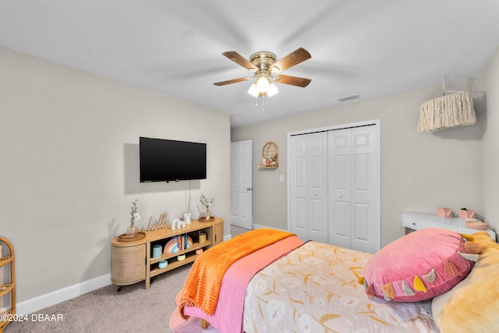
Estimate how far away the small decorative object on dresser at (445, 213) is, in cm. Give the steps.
Edge pixels: (436, 212), (452, 212)
True size ≈ 18.9 cm
Size in the image = 452 − 436 = 16 px
Focal length ≈ 210 px
Depth = focal length × true size / size in the image = 210 × 18.9 / 16 = 248.1 cm
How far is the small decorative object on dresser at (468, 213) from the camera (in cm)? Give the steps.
Edge pixels: (458, 214), (476, 214)
True size ≈ 20.1 cm
Size in the image = 476 − 458 = 18 px
Depth = focal length × true size / size in the image = 210 × 20.1 / 18 = 234.5 cm
